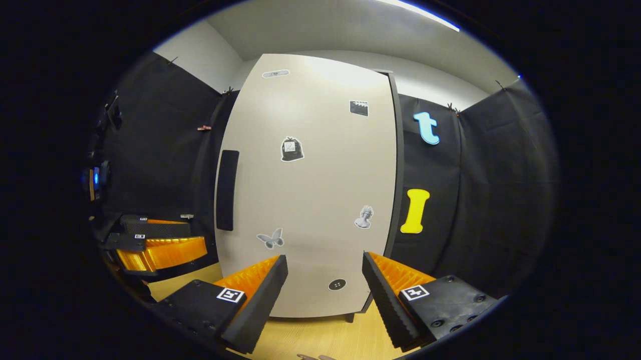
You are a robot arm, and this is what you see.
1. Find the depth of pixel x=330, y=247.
32.9 centimeters
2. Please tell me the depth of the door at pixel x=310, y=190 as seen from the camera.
33.1 centimeters
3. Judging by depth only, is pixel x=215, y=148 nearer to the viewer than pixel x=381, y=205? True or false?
false
